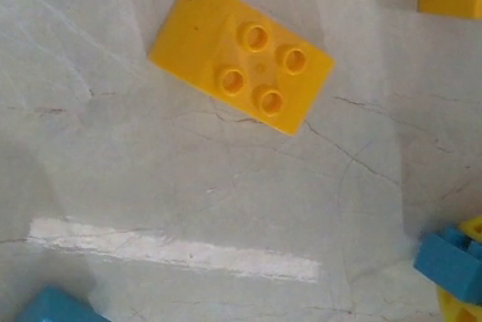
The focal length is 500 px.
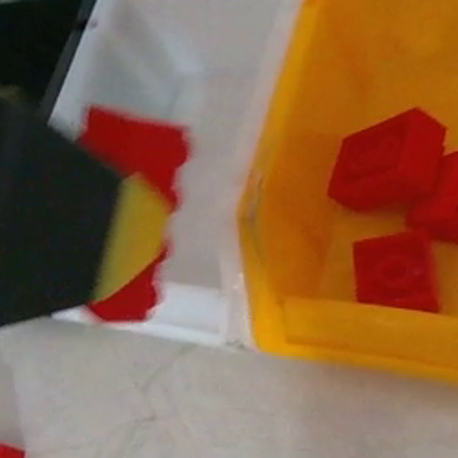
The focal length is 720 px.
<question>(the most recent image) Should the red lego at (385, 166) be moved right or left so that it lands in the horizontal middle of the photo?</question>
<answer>left</answer>
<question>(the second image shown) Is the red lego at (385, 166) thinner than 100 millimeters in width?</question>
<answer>yes</answer>
